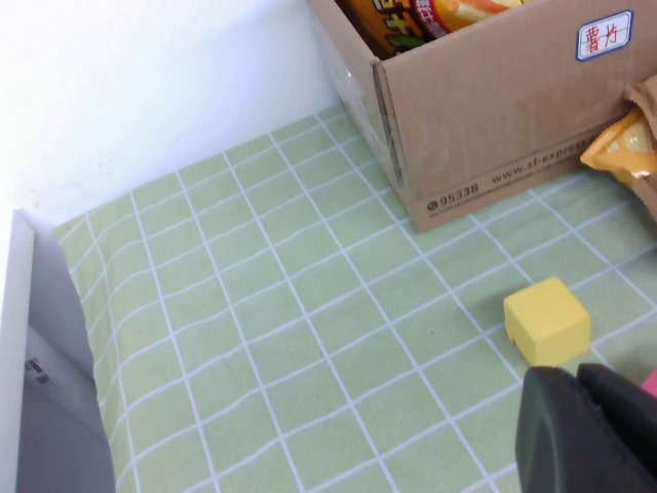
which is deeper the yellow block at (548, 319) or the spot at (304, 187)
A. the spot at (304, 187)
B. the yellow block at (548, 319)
A
